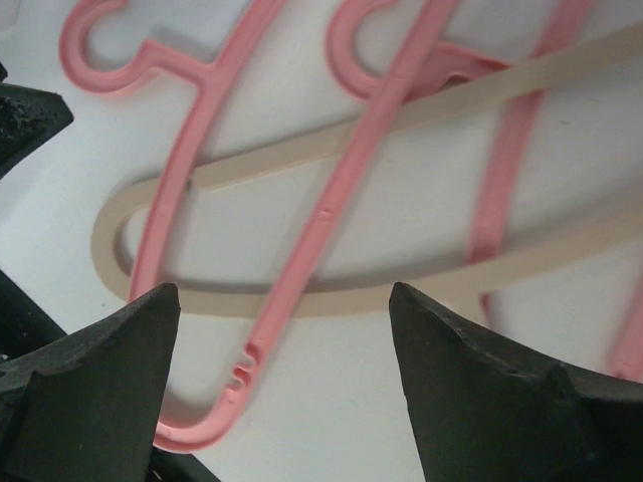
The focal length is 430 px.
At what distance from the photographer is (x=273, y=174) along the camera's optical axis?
0.26 metres

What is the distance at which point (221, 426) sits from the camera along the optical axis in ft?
0.84

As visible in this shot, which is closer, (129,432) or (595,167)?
(129,432)

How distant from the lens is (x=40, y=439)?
6.2 cm

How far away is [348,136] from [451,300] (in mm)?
112

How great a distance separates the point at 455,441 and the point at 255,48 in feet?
0.82

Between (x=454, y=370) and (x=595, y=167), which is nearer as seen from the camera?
(x=454, y=370)

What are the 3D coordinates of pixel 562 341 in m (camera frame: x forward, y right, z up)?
(0.244, 0.130, -0.055)

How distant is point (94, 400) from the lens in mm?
80

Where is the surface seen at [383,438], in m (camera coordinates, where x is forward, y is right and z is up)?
(0.249, 0.035, -0.112)

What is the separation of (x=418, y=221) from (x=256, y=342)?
0.391ft

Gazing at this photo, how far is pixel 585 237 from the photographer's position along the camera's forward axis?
24.4 centimetres

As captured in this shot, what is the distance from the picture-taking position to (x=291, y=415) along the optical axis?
25.4 centimetres

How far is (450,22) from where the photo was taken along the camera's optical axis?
261mm

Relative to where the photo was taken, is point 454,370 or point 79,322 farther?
point 79,322

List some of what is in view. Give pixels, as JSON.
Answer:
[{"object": "beige hanger", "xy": [423, 291]}]

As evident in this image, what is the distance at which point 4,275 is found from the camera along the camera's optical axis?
27.6 centimetres

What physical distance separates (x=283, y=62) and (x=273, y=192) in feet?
0.27
